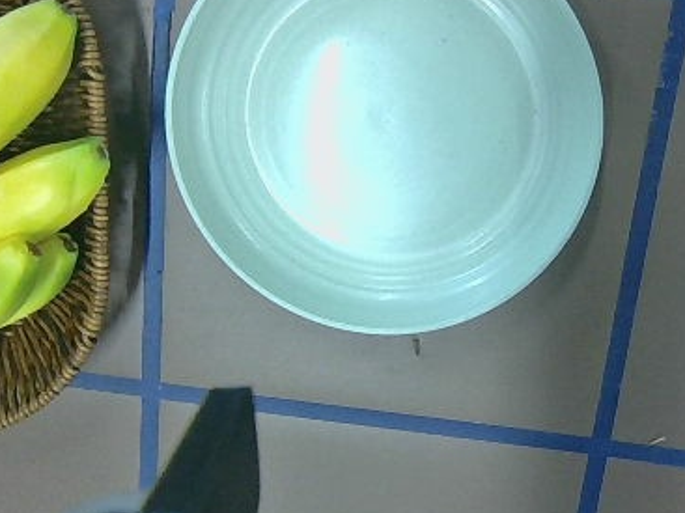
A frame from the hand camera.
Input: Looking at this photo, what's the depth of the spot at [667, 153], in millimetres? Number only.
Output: 397
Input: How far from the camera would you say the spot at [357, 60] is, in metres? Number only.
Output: 0.401
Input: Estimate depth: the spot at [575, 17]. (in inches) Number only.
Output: 14.2
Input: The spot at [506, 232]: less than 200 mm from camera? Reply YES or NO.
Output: NO
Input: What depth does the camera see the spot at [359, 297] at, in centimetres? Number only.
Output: 43.0
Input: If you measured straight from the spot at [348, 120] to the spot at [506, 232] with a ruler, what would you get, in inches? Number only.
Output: 3.6
